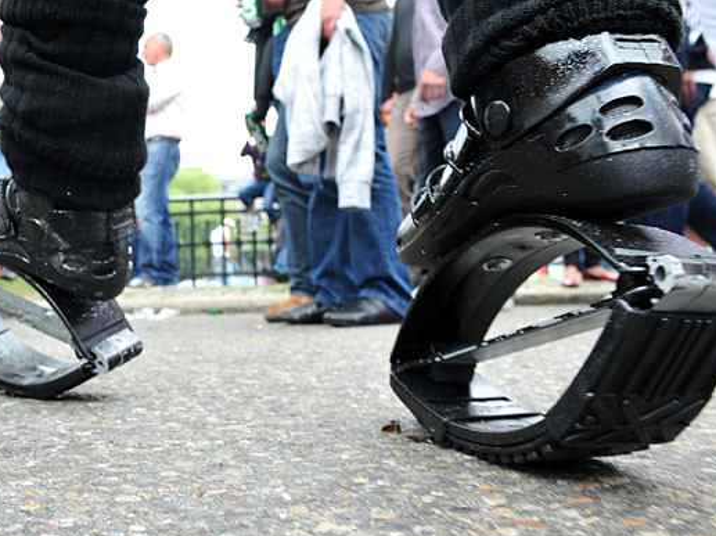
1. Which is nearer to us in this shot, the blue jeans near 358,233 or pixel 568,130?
Pixel 568,130 is nearer the lens.
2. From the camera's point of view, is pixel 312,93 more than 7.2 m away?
No
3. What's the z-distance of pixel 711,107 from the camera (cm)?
Its depth is about 415.7 cm.
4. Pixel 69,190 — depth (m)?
About 1.797 m from the camera.
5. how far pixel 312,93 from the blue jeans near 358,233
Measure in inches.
I get 15.1 in.
